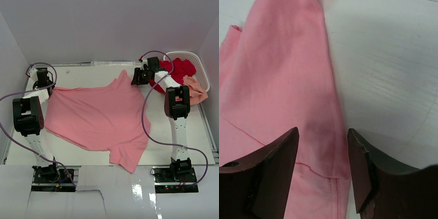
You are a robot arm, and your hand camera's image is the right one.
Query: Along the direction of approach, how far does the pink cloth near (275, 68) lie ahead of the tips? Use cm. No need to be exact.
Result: 6 centimeters
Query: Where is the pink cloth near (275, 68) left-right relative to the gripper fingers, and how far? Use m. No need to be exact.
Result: left: 0.05 meters
